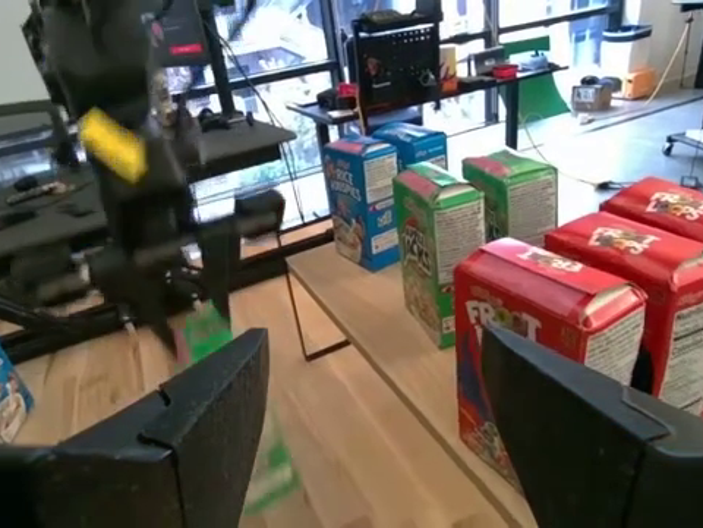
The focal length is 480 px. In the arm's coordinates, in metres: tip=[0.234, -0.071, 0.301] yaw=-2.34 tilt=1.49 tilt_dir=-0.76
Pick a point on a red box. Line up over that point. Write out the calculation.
Red box: pixel (533, 292)
Spot straight below the gripper: below the picture
Error right in the picture ≈ 0.069 m
Error up in the picture ≈ 0.089 m
Picture right, in the arm's axes = (cos(yaw), sin(yaw)) = (cos(-2.34), sin(-2.34)) = (-0.696, -0.718)
Picture up, in the arm's axes = (-sin(yaw), cos(yaw)) = (0.718, -0.696)
Move = error right · picture right + error up · picture up = 0.069 · (-0.696, -0.718) + 0.089 · (0.718, -0.696) = (0.016, -0.111) m
Target = tip + move = (0.234, -0.071) + (0.016, -0.111) = (0.250, -0.182) m
Length of the move = √(0.016² + (-0.111)²) = 0.112 m
Lined up before moving (within 0.02 m)? 0.112 ≥ 0.02, so no
